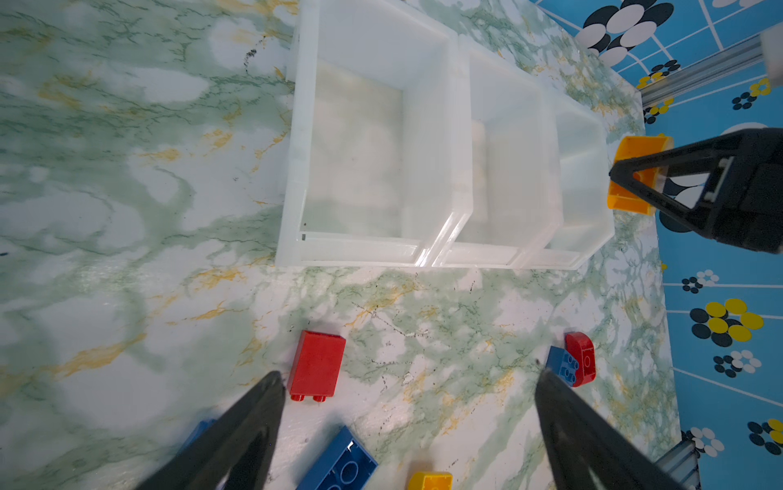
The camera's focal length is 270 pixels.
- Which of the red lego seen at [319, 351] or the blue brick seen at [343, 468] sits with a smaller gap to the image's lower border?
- the blue brick
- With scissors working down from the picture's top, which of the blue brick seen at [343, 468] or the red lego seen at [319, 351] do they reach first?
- the red lego
